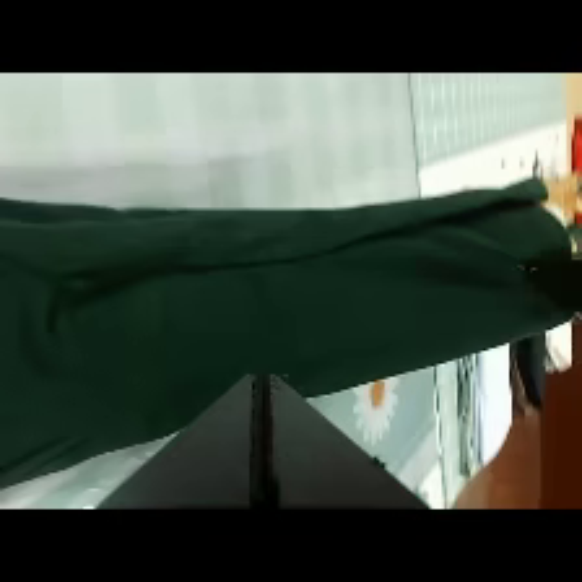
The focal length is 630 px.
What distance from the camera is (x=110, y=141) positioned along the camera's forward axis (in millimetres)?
389

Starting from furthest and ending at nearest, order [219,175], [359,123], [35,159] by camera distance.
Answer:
[359,123], [219,175], [35,159]

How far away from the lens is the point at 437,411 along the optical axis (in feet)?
2.801

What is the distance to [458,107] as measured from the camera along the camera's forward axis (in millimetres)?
918

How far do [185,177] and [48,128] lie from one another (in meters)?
0.112

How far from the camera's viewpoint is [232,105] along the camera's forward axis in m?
0.487

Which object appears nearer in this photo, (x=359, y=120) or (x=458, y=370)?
(x=359, y=120)

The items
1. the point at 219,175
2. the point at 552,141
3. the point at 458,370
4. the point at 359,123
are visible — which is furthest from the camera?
the point at 552,141

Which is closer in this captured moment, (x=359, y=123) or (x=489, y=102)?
(x=359, y=123)

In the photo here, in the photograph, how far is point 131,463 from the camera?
1.310ft

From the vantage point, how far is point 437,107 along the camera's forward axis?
2.783 feet

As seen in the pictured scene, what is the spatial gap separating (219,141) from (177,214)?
79mm

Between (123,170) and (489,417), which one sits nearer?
(123,170)

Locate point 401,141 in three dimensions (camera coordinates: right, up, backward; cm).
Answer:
(15.6, 19.2, -75.0)

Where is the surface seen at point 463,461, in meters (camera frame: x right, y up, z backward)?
(0.291, -0.242, -0.944)

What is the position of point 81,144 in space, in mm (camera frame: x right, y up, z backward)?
(-113, 93, -371)

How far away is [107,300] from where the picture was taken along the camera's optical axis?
1.223 ft

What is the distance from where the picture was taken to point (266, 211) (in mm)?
497

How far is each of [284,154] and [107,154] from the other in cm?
19.8

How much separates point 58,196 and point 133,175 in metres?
0.061

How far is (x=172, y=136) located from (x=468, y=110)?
2.183ft

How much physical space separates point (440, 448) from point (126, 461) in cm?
58.0

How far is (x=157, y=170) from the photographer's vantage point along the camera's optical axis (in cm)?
42.0
